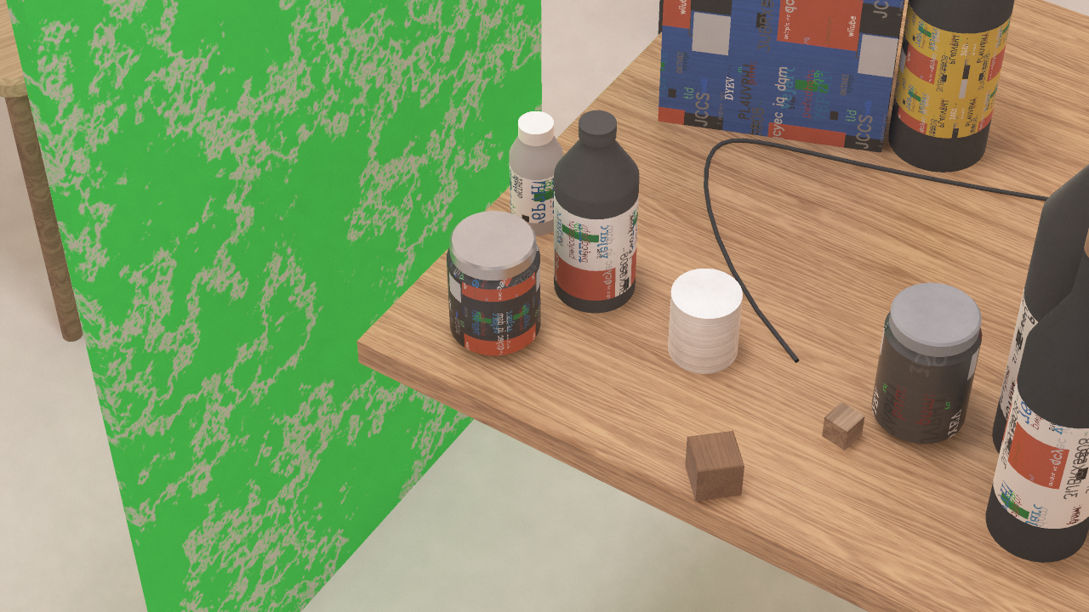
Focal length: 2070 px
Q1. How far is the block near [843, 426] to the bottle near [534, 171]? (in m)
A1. approx. 0.34 m

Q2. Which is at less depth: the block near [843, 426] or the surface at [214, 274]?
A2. the block near [843, 426]

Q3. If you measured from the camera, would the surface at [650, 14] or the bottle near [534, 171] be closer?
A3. the bottle near [534, 171]

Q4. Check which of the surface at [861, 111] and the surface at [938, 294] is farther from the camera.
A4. the surface at [861, 111]

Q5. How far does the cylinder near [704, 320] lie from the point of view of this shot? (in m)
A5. approx. 1.63 m

